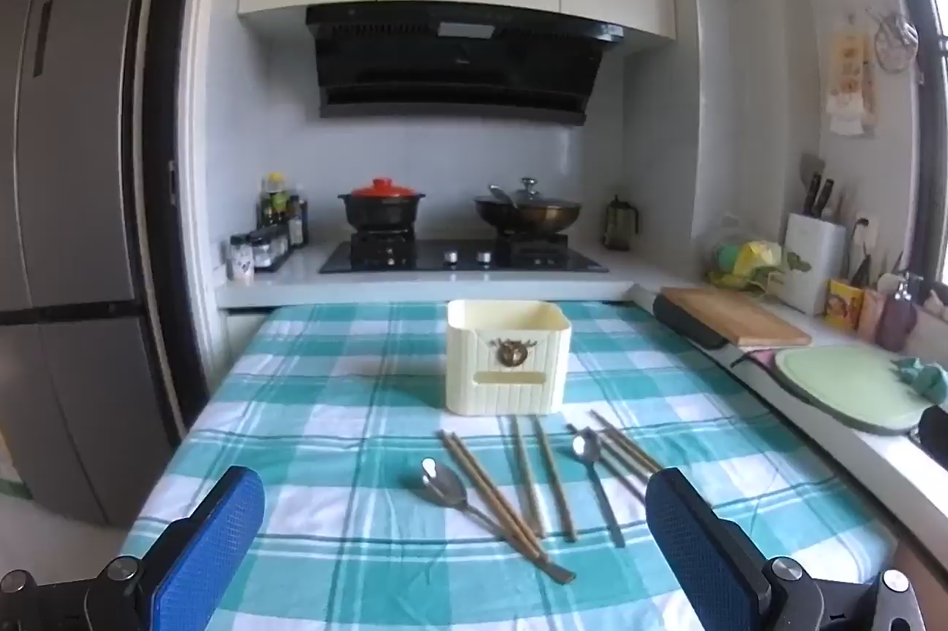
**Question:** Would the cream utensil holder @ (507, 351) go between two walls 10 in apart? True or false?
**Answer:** true

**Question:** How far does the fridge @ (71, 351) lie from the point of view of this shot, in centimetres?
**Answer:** 90.5

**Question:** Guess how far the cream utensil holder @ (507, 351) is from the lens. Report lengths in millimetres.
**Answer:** 571

